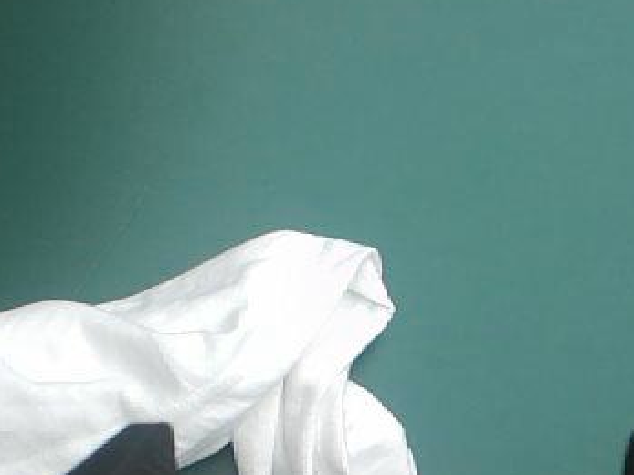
Camera distance of the shirt at (83, 371)? Answer in cm. Answer in a sentence. Answer: It's roughly 34.5 centimetres from the lens.
From this vantage point, how far off is the spot at (167, 143)? Answer in cm. Answer in a sentence. Answer: Its depth is about 42.8 centimetres.
What is the depth value of the spot at (501, 13)? Answer in cm. Tell me briefly. Answer: About 46.6 centimetres from the camera.
Is the spot at (174, 349) further away from the camera than the spot at (461, 229)? (Y/N) Answer: N.
What's the range from the camera to the spot at (611, 198)? Answer in cm. Tell me briefly. Answer: About 43.7 centimetres from the camera.
How far away from the viewer does the spot at (154, 256) sit? Answer in cm. Answer in a sentence. Answer: It's 40.9 centimetres away.
